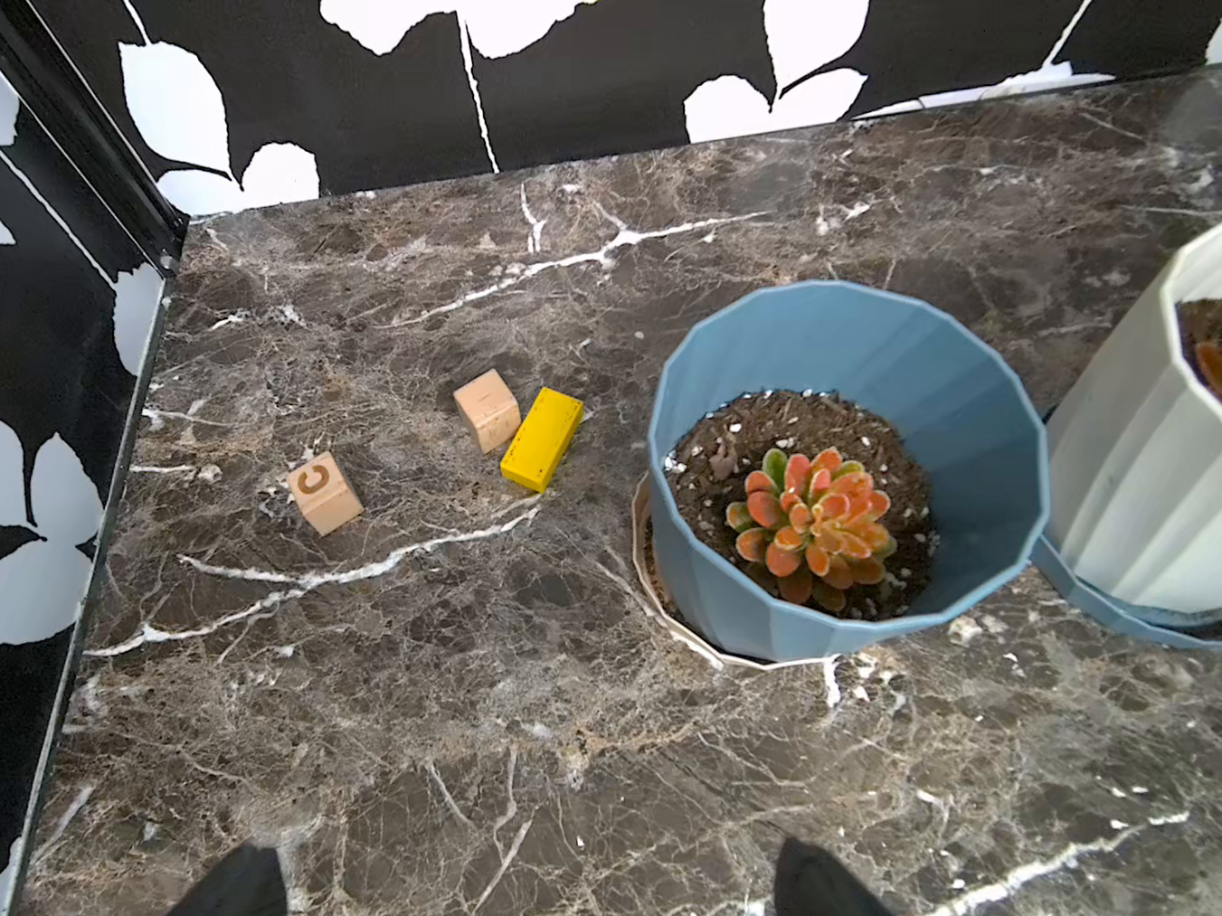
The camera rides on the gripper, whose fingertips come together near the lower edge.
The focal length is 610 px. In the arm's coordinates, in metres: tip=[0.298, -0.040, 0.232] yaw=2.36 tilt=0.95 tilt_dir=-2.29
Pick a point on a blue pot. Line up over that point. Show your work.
Blue pot: at (828, 336)
Going straight down, the gripper lands at: (574, 864)
Gap right in the image ≈ 0.123 m
Gap up in the image ≈ 0.193 m
Image right, in the arm's axes = (cos(yaw), sin(yaw)) = (cos(2.36), sin(2.36)) = (-0.710, 0.704)
Image up, in the arm's axes = (-sin(yaw), cos(yaw)) = (-0.704, -0.710)
Move = gap right * image right + gap up * image up = 0.123 * (-0.710, 0.704) + 0.193 * (-0.704, -0.710) = (-0.223, -0.050) m
Target = tip + move = (0.298, -0.040) + (-0.223, -0.050) = (0.075, -0.090) m
Distance to move = sqrt((-0.223)^2 + (-0.050)^2) = 0.229 m
Lined up already (within 0.02 m)? 0.229 >= 0.02, so no
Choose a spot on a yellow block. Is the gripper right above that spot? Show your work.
Yellow block: at (556, 412)
Going straight down, the gripper lands at: (574, 864)
Gap right in the image ≈ 0.000 m
Gap up in the image ≈ 0.230 m
Image right, in the arm's axes = (cos(yaw), sin(yaw)) = (cos(2.36), sin(2.36)) = (-0.710, 0.704)
Image up, in the arm's axes = (-sin(yaw), cos(yaw)) = (-0.704, -0.710)
Move = gap right * image right + gap up * image up = 0.000 * (-0.710, 0.704) + 0.230 * (-0.704, -0.710) = (-0.162, -0.163) m
Target = tip + move = (0.298, -0.040) + (-0.162, -0.163) = (0.136, -0.203) m
Distance to move = sqrt((-0.162)^2 + (-0.163)^2) = 0.230 m
Lined up (within 0.02 m)? 0.230 >= 0.02, so no
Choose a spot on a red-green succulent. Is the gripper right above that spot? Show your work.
Red-green succulent: at (816, 536)
Going straight down, the gripper lands at: (574, 864)
Gap right in the image ≈ 0.104 m
Gap up in the image ≈ 0.107 m
Image right, in the arm's axes = (cos(yaw), sin(yaw)) = (cos(2.36), sin(2.36)) = (-0.710, 0.704)
Image up, in the arm's axes = (-sin(yaw), cos(yaw)) = (-0.704, -0.710)
Move = gap right * image right + gap up * image up = 0.104 * (-0.710, 0.704) + 0.107 * (-0.704, -0.710) = (-0.149, -0.003) m
Target = tip + move = (0.298, -0.040) + (-0.149, -0.003) = (0.149, -0.043) m
Distance to move = sqrt((-0.149)^2 + (-0.003)^2) = 0.149 m
Lined up (within 0.02 m)? 0.149 >= 0.02, so no
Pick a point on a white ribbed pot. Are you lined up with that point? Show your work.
White ribbed pot: at (1189, 522)
Going straight down, the gripper lands at: (574, 864)
Gap right in the image ≈ 0.246 m
Gap up in the image ≈ 0.109 m
Image right, in the arm's axes = (cos(yaw), sin(yaw)) = (cos(2.36), sin(2.36)) = (-0.710, 0.704)
Image up, in the arm's axes = (-sin(yaw), cos(yaw)) = (-0.704, -0.710)
Move = gap right * image right + gap up * image up = 0.246 * (-0.710, 0.704) + 0.109 * (-0.704, -0.710) = (-0.251, 0.096) m
Target = tip + move = (0.298, -0.040) + (-0.251, 0.096) = (0.047, 0.056) m
Distance to move = sqrt((-0.251)^2 + 0.096^2) = 0.269 m
Lined up (within 0.02 m)? 0.269 >= 0.02, so no
